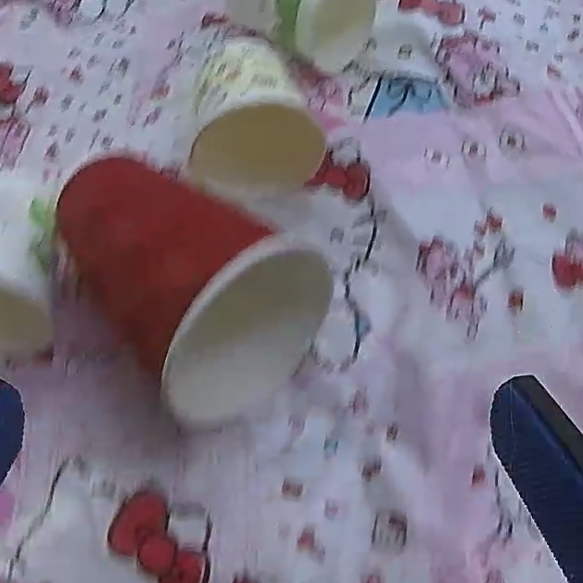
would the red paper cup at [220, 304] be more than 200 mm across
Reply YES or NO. NO.
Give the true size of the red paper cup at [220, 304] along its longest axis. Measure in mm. ~128 mm.
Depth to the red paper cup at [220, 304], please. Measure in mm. ~208 mm.
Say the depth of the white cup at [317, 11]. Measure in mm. ~325 mm.
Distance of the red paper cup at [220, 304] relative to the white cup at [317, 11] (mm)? ~201 mm.
